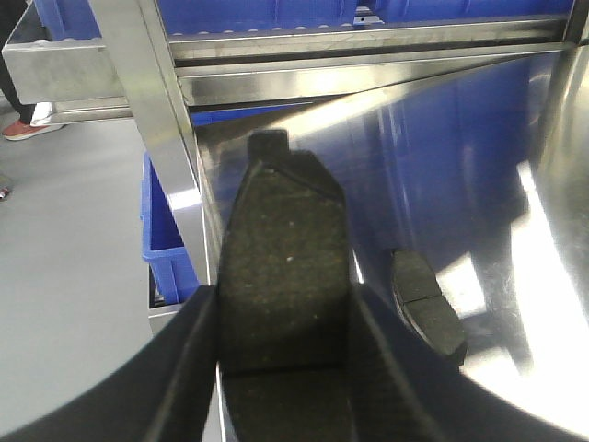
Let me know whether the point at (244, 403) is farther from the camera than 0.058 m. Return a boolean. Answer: True
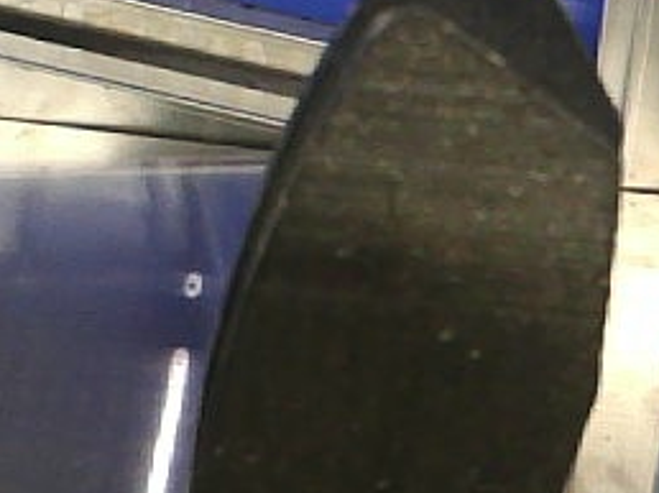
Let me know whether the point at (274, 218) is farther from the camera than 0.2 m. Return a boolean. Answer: False
